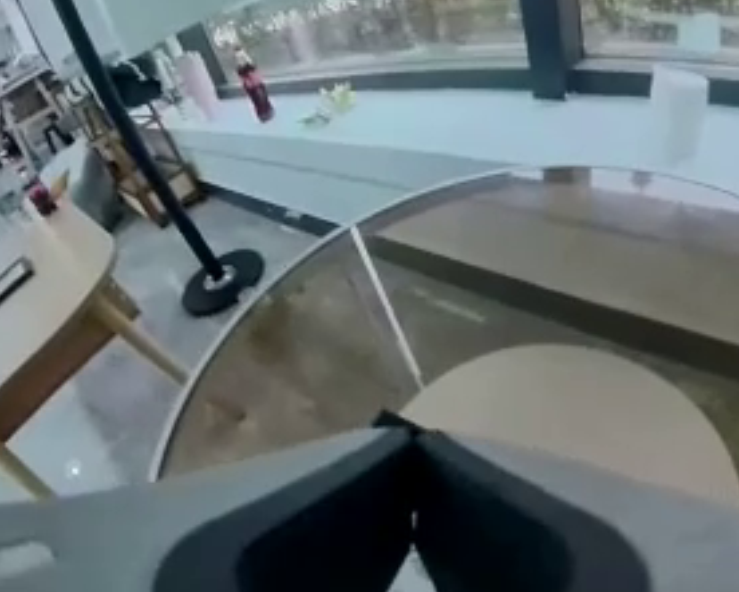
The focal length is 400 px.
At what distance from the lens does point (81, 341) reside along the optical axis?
68.3cm

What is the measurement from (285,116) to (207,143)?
0.50 metres

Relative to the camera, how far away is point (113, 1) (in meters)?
1.74

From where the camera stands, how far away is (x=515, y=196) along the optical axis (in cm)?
46.6

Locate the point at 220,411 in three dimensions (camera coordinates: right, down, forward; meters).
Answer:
(-0.147, 0.116, 0.398)

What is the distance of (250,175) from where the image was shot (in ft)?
4.70

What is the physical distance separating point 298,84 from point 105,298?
1023 mm

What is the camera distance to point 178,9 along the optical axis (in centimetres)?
136.0

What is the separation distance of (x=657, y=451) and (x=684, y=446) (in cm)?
3.5

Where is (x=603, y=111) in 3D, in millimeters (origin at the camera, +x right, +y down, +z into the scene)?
(441, -339, 630)

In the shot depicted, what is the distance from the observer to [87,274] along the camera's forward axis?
2.162 ft

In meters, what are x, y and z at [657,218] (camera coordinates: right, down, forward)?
(0.320, -0.077, 0.378)

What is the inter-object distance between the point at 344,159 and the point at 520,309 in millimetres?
586

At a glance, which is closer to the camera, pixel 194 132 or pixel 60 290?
pixel 60 290

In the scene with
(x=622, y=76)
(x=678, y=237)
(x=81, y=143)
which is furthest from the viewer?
(x=81, y=143)

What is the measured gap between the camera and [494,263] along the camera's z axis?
52.4 cm

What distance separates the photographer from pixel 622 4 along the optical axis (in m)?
0.62

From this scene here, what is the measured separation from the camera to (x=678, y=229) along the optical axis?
1.199ft

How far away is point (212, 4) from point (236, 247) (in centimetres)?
91.9

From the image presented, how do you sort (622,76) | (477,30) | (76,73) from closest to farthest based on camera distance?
(622,76) → (477,30) → (76,73)

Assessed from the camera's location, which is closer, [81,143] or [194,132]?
[194,132]

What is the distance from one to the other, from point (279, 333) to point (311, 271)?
7.9 centimetres

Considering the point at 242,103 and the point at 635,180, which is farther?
the point at 242,103
